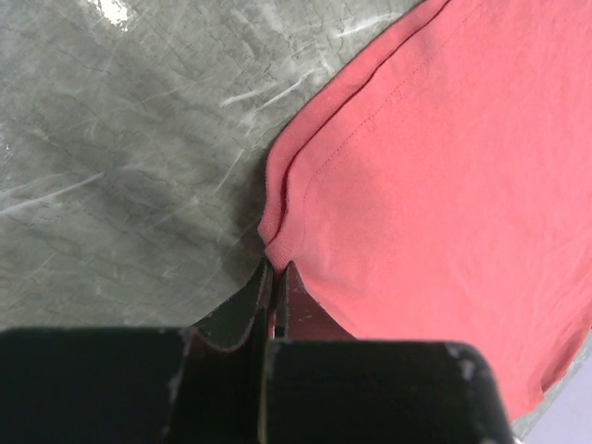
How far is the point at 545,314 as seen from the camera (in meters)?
0.432

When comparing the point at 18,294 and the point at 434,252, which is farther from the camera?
the point at 434,252

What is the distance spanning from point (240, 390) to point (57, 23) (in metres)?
0.111

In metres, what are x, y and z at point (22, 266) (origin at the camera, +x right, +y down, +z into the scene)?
(-0.092, 0.014, 0.121)

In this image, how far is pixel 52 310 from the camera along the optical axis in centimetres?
13.2

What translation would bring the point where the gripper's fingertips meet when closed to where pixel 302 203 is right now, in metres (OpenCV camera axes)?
(0.009, -0.028, 0.018)

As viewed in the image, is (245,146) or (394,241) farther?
(394,241)

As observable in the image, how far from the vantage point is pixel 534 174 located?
0.925ft

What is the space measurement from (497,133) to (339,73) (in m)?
0.138

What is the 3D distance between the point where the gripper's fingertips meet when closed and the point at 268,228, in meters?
0.018

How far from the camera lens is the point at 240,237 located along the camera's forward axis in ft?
0.531

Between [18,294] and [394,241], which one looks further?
[394,241]

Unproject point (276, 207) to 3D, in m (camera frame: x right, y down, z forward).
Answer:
(-0.008, -0.007, 0.158)

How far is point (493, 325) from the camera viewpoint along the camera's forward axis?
0.361 metres

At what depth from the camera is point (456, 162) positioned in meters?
0.223

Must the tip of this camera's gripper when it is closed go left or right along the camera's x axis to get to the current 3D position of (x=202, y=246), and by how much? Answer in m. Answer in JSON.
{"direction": "left", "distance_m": 0.033}

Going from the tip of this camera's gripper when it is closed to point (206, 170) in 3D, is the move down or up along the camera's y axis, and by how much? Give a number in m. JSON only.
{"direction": "up", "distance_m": 0.039}

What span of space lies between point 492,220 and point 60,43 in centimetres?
28.5

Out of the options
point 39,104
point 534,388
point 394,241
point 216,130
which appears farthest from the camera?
point 534,388

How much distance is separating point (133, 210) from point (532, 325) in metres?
0.460

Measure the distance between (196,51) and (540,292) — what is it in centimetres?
42.9

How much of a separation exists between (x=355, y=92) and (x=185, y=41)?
3.02 inches

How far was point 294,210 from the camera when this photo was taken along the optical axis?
162mm

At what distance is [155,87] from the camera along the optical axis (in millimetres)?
120

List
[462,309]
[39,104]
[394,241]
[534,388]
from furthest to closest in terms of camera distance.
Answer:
[534,388], [462,309], [394,241], [39,104]

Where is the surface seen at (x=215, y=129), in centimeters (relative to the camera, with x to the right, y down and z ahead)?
(-3.0, -3.6, 13.7)

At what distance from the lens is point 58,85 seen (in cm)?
10.7
